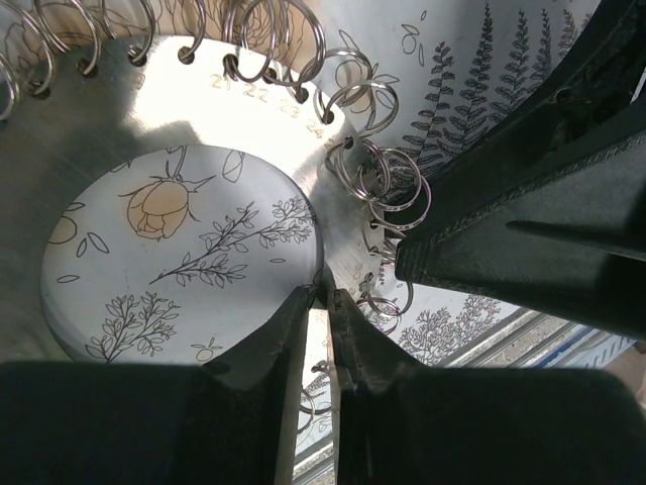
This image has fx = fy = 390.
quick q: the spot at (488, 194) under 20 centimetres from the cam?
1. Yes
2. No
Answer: 1.
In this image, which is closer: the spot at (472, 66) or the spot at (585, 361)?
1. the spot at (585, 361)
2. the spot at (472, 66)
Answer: 2.
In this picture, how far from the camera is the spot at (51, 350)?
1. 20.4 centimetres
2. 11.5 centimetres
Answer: 2.
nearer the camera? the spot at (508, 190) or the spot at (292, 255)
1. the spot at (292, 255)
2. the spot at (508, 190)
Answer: 2.
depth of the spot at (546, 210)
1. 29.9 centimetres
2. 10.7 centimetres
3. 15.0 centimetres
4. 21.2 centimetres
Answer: 2.
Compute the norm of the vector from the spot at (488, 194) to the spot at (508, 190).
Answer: 0.6 centimetres
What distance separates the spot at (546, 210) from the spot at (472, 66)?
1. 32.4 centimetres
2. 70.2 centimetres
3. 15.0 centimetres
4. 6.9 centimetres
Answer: 4.
